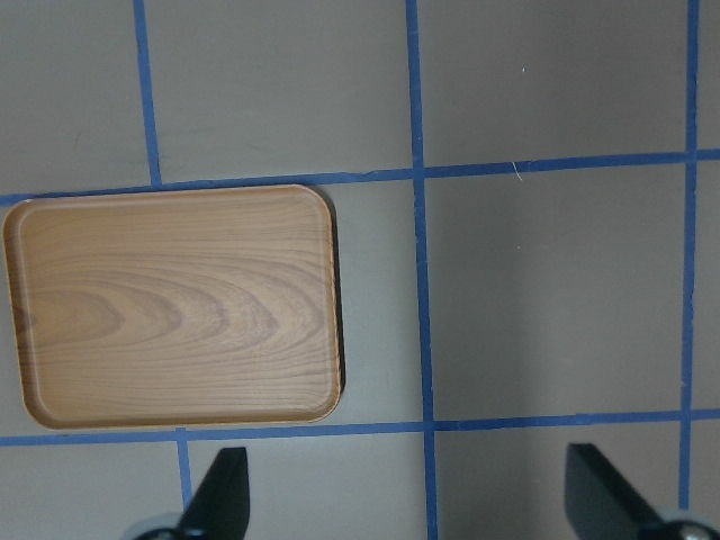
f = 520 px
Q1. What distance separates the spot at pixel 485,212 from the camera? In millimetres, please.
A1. It's roughly 477 millimetres from the lens.

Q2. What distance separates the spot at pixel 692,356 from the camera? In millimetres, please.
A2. It's roughly 484 millimetres from the lens.

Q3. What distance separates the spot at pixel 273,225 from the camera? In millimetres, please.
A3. It's roughly 484 millimetres from the lens.

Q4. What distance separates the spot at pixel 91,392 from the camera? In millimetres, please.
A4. It's roughly 509 millimetres from the lens.

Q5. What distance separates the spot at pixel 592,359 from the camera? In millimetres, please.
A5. It's roughly 488 millimetres from the lens.

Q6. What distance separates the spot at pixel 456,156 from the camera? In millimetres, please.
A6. It's roughly 473 millimetres from the lens.

